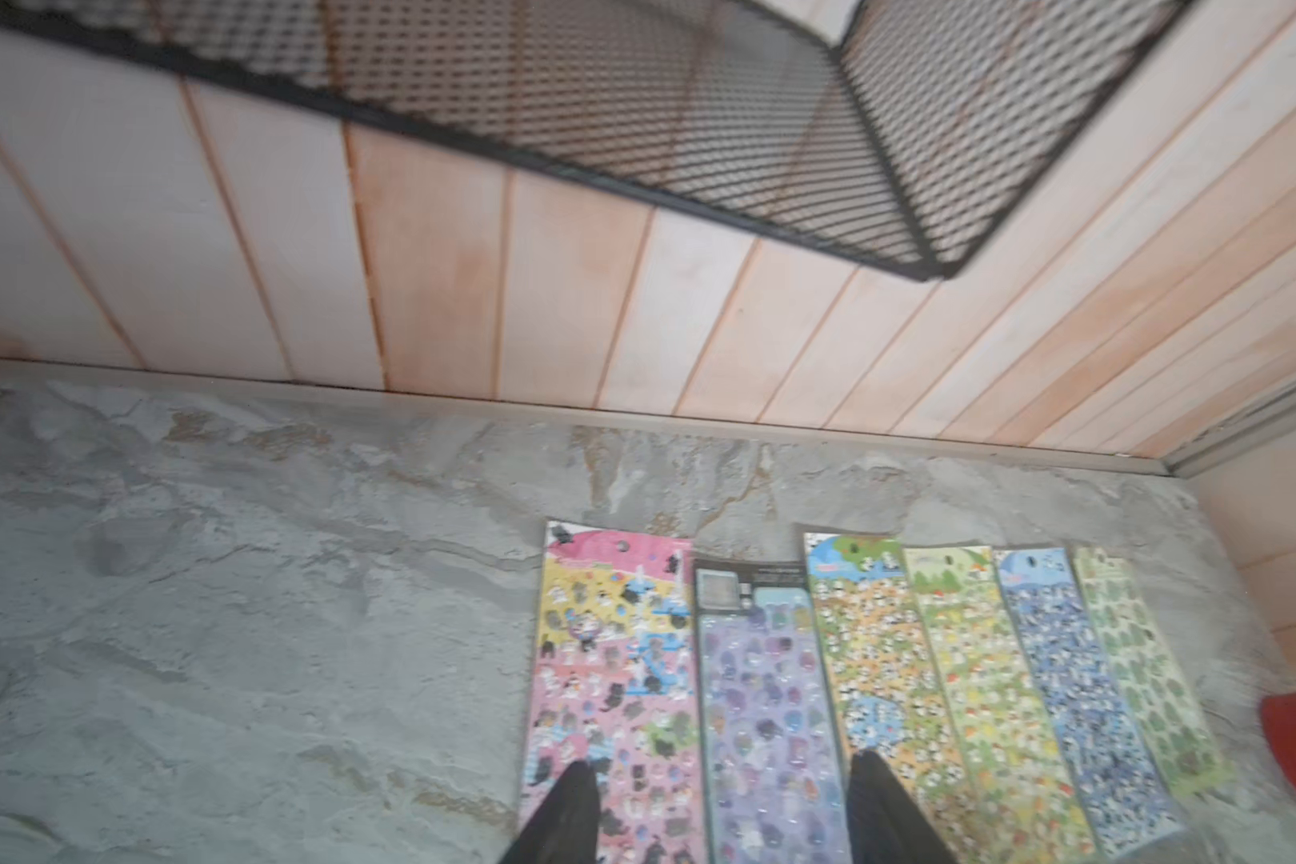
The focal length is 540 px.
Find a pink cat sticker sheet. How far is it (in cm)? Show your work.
Location: (612, 694)
Opposite edges: (528, 734), (699, 730)
Size in the image = sqrt((699 - 528)^2 + (734 - 730)^2) = 171 px
Real size: about 9.3 cm
Depth = focal length * real size / size in the image = 540 * 9.3 / 171 = 29.4 cm
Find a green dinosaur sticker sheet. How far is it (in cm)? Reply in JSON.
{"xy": [1166, 710], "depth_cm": 46.6}
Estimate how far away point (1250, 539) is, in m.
0.648
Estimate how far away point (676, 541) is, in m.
0.360
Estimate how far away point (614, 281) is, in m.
0.313
